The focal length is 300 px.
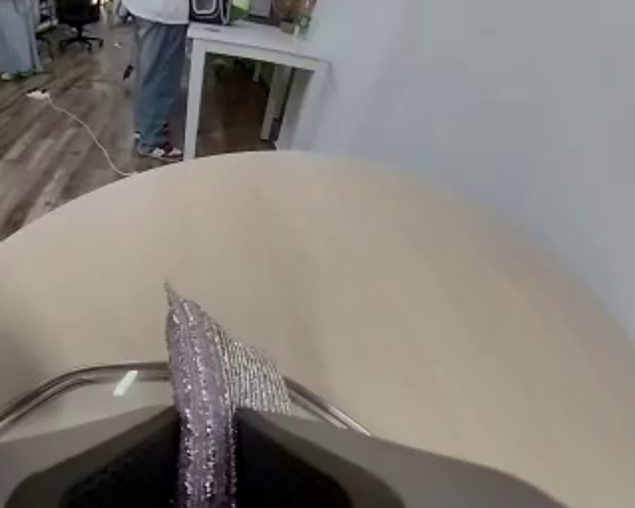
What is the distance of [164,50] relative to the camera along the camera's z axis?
1.24m

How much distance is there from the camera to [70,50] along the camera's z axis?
2673 mm

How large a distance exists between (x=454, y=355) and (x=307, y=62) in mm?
1344

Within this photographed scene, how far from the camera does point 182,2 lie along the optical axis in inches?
43.75

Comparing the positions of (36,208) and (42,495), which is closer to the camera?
(42,495)

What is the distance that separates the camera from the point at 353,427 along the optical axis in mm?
188

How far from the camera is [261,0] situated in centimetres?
228.7

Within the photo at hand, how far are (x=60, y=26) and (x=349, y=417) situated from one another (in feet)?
18.64

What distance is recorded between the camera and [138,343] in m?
0.17

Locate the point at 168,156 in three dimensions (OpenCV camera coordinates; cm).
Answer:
(-88.6, -61.6, 162.6)

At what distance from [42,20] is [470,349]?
5678 mm

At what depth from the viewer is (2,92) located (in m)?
1.57

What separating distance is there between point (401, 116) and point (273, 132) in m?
1.36

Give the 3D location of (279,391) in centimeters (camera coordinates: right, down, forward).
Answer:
(-1.4, 6.0, 12.5)

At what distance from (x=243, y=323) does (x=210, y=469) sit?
0.434ft

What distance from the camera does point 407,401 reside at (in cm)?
22.6

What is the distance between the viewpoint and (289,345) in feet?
0.71

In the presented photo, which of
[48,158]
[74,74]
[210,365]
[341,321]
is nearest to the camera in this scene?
[210,365]

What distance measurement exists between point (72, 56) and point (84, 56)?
0.554 ft

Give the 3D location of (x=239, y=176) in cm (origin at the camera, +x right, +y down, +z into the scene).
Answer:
(-8.8, -9.2, 33.8)

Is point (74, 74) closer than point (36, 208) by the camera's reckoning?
No

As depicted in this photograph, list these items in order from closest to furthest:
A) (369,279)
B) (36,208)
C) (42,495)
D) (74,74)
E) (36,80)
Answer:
1. (42,495)
2. (369,279)
3. (36,208)
4. (36,80)
5. (74,74)

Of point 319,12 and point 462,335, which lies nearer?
point 462,335
